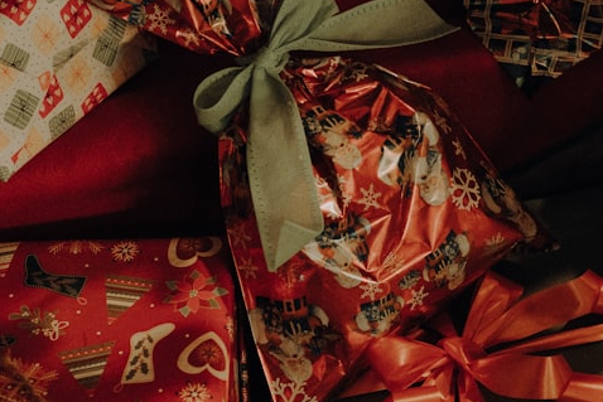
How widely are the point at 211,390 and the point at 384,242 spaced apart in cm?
18

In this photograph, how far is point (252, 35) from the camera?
97 centimetres

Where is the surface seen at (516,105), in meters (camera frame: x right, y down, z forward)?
(0.20, -0.09, 1.09)

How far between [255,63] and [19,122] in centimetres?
21

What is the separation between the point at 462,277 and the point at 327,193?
0.15 metres

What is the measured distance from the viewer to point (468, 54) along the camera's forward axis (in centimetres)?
108

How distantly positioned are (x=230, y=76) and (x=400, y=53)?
0.61ft

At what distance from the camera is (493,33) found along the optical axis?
107 cm

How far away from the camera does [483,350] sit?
3.27 ft

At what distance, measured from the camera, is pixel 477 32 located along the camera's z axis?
42.4 inches

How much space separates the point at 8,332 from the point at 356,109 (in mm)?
331

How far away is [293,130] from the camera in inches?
37.1

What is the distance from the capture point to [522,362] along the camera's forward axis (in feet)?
3.12

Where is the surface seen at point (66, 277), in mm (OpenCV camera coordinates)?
(-194, 64, 1009)

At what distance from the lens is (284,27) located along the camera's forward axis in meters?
0.97

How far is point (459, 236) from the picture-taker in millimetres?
996

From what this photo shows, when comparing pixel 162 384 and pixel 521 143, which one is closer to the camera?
pixel 162 384

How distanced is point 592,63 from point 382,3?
0.22m

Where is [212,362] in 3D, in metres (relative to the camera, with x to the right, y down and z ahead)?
(-0.07, 0.13, 0.95)
